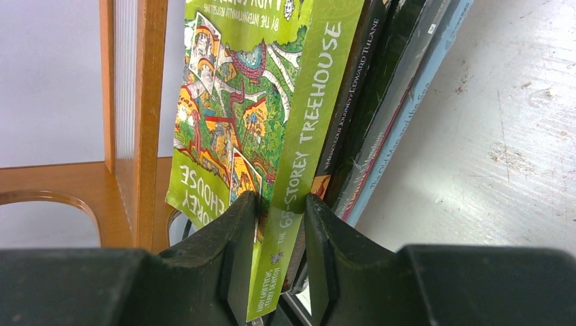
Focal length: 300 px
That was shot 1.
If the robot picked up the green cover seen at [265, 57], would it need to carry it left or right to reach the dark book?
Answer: right
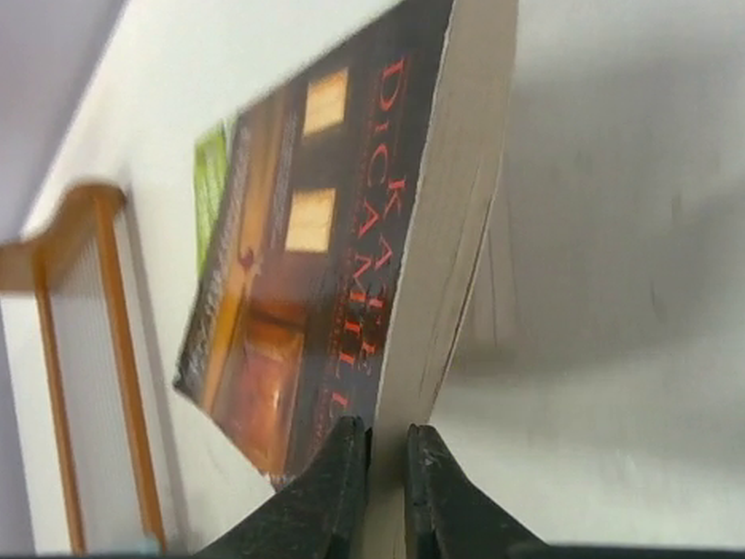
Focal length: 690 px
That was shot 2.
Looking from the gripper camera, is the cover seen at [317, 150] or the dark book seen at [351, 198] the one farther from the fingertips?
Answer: cover
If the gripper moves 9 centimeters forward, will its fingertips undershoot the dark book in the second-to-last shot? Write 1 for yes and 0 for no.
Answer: 0
